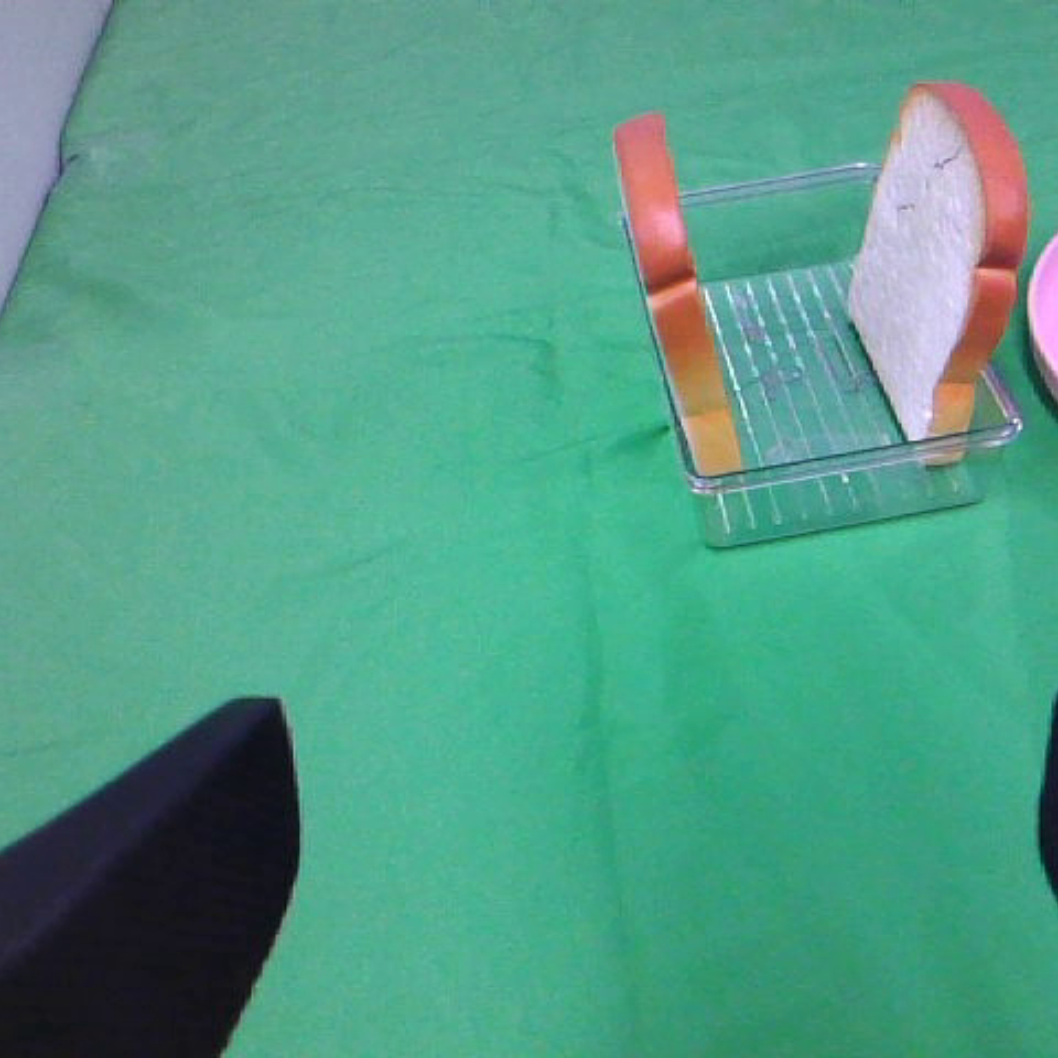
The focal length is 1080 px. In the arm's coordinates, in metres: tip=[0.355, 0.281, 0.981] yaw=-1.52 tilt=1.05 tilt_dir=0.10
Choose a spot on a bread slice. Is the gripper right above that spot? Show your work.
Bread slice: pixel (931, 298)
Where the gripper would land: below the picture
Gap right in the picture ≈ 0.097 m
Gap up in the picture ≈ 0.281 m
Picture right, in the arm's axes = (cos(yaw), sin(yaw)) = (cos(-1.52), sin(-1.52)) = (0.051, -0.999)
Picture up, in the arm's axes = (-sin(yaw), cos(yaw)) = (0.999, 0.051)
Move = gap right × picture right + gap up × picture up = 0.097 × (0.051, -0.999) + 0.281 × (0.999, 0.051) = (0.286, -0.083) m
New position = tip + move = (0.355, 0.281) + (0.286, -0.083) = (0.641, 0.198) m
Distance to move = √(0.286² + (-0.083)²) = 0.298 m
Lined up (within 0.02 m)? 0.298 ≥ 0.02, so no
